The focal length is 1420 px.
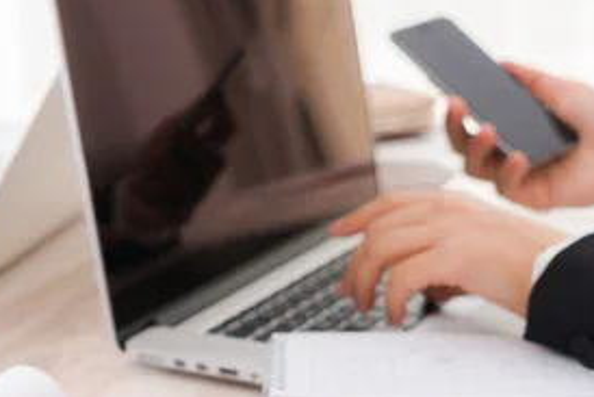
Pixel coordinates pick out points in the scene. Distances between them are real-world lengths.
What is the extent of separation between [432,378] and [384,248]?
0.45ft

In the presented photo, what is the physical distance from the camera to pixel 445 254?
95cm

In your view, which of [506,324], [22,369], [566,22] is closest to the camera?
[22,369]

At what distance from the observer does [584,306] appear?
2.89 feet

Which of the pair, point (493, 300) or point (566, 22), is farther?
point (566, 22)

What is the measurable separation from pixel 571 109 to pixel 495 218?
0.28 m

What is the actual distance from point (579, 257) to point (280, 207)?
0.29m

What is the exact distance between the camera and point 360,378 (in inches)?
33.6

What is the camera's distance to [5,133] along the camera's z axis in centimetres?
157

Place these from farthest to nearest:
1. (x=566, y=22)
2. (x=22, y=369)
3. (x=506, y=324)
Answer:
1. (x=566, y=22)
2. (x=506, y=324)
3. (x=22, y=369)

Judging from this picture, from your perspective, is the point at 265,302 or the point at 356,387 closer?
the point at 356,387

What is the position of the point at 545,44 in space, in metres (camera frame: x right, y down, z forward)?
(0.43, -0.27, 2.52)

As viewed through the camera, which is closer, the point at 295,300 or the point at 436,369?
the point at 436,369

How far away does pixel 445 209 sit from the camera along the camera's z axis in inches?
39.0

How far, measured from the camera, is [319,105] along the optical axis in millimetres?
1172

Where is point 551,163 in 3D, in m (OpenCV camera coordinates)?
(0.21, -0.03, 1.21)

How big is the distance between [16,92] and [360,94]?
1718mm

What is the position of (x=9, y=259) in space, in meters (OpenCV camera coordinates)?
(-0.23, 0.05, 1.15)

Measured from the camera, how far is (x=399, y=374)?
2.82ft

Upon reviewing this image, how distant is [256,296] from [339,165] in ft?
0.69

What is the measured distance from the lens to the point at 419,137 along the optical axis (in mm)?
1567

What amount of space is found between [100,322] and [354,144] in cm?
31

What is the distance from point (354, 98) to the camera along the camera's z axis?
48.3 inches
